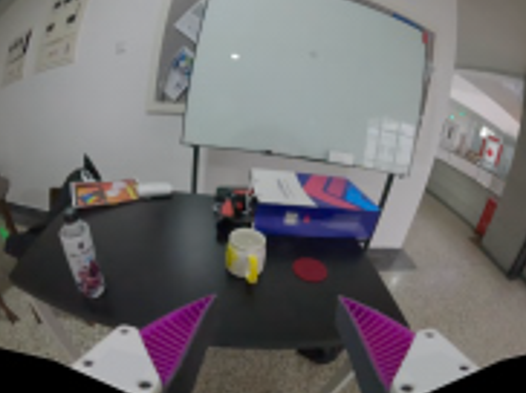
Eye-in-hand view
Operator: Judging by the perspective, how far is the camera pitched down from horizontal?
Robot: 23°
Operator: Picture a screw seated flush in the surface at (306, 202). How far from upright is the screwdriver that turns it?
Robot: 4°
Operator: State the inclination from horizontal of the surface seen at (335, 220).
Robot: 89°
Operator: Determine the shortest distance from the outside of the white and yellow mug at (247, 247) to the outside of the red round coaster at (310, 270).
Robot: 94 mm
